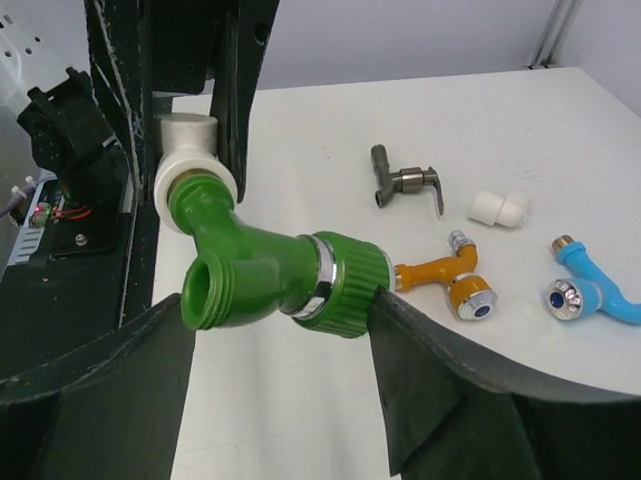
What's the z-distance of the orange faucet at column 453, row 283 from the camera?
41.8 centimeters
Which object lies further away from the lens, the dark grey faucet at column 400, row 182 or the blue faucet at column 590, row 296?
The dark grey faucet
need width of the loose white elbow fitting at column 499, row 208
3.4 centimeters
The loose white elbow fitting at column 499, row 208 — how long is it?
6.0 centimeters
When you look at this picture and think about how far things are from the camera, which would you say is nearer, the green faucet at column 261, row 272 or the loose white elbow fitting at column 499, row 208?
The green faucet
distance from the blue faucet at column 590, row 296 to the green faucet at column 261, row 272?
39.4 centimeters
